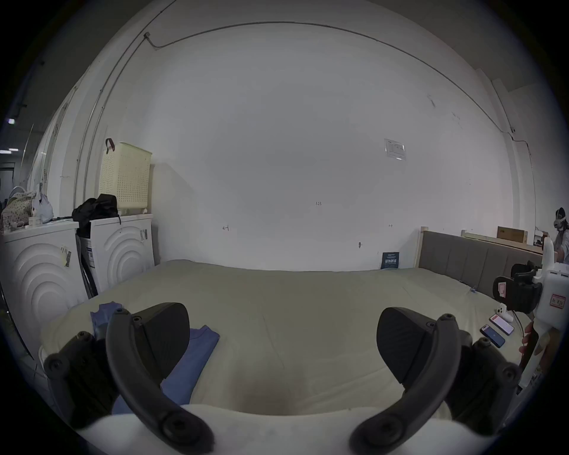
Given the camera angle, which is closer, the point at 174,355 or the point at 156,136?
the point at 174,355

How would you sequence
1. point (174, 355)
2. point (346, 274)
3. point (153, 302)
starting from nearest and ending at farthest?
point (174, 355), point (153, 302), point (346, 274)

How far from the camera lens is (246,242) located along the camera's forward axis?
1.15 metres

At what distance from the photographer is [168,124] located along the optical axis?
1.04m

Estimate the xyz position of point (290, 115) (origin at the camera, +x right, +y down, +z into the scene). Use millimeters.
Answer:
(40, -837, 1062)

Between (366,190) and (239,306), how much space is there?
111.2cm

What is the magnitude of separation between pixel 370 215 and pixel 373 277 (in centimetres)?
45.5

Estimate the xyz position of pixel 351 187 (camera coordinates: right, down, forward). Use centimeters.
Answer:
(47.6, -29.4, 112.7)

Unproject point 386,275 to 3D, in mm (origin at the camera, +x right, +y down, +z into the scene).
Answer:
(681, 320, 973)

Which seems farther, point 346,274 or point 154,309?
point 346,274

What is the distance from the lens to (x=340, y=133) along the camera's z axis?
1085 millimetres

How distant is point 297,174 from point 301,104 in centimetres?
58.2

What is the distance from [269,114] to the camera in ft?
3.47

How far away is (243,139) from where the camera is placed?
107.4cm

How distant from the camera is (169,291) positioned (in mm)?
637

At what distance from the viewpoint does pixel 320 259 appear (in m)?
1.17

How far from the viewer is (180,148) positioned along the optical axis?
106.7cm

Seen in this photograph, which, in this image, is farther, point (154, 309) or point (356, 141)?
point (356, 141)

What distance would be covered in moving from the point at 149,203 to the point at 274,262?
1.16m

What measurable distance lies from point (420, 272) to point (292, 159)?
1254 mm

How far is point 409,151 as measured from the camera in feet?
3.62

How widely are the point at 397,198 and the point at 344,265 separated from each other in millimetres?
695

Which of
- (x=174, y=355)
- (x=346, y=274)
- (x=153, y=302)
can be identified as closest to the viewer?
(x=174, y=355)
